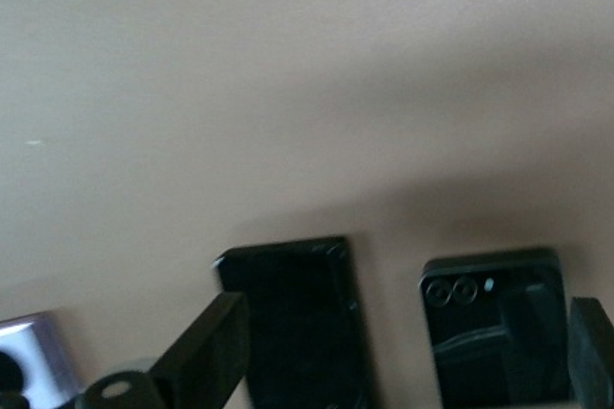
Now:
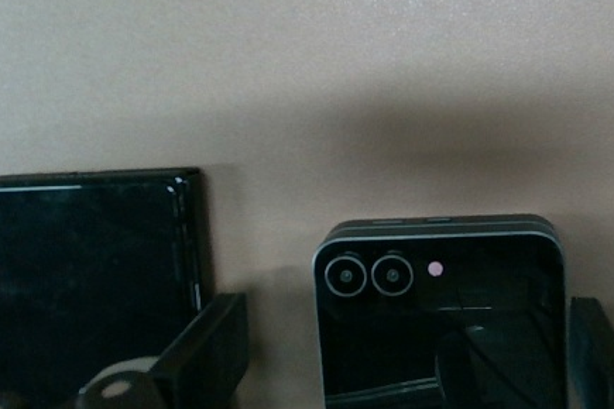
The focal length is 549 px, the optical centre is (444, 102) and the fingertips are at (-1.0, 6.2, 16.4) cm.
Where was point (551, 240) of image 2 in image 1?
[553, 265]
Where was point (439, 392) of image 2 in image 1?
[505, 337]
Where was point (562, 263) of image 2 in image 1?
[561, 273]
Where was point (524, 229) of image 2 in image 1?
[537, 260]
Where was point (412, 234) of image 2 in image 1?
[473, 267]
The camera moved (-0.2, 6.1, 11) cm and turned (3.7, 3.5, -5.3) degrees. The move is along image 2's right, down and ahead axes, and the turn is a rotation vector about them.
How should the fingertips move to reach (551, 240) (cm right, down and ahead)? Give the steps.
Same point in image 1: (553, 265)
Lens distortion: small
Without the rotation = (553, 265) rotated by (-3.7, -3.5, 5.3) degrees = (503, 311)
Shift in y = 311 - 240 = 71 px
Pixels from centre = 311 - 102 = 209 px
Depth = (focal length * move down - pixels from centre * move ahead) / shift = (549 * 6.1 - 209 * 11) / 71 = (3348.9 - 2299) / 71 = 1049.9 / 71 = 14.8 cm
Right of the camera = (x - centre x) * depth / focal length = (551 - 444) * 14.8 / 549 = 2.9 cm
Down from the camera = (y - centre y) * depth / focal length = (240 - 102) * 14.8 / 549 = 3.7 cm
Offset = (right, down, depth) - fingertips = (2.9, 3.7, 14.8) - (-1.0, 6.2, 16.4) = (3.9, -2.5, -1.6) cm
If I closed now, would that point be between the fingertips? no
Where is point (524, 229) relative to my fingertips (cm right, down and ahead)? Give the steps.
Same point in image 1: (537, 260)
Lens distortion: small
Without the rotation = (537, 260) rotated by (-3.7, -3.5, 5.3) degrees = (488, 304)
Shift in y = 304 - 229 = 75 px
Pixels from centre = 304 - 102 = 202 px
Depth = (focal length * move down - pixels from centre * move ahead) / shift = (549 * 6.1 - 202 * 11) / 75 = (3348.9 - 2222) / 75 = 1126.9 / 75 = 15.0 cm
Right of the camera = (x - centre x) * depth / focal length = (524 - 444) * 15.0 / 549 = 2.2 cm
Down from the camera = (y - centre y) * depth / focal length = (229 - 102) * 15.0 / 549 = 3.5 cm
Offset = (right, down, depth) - fingertips = (2.2, 3.5, 15.0) - (-1.0, 6.2, 16.4) = (3.2, -2.7, -1.4) cm
If I closed now, would that point be between the fingertips? no
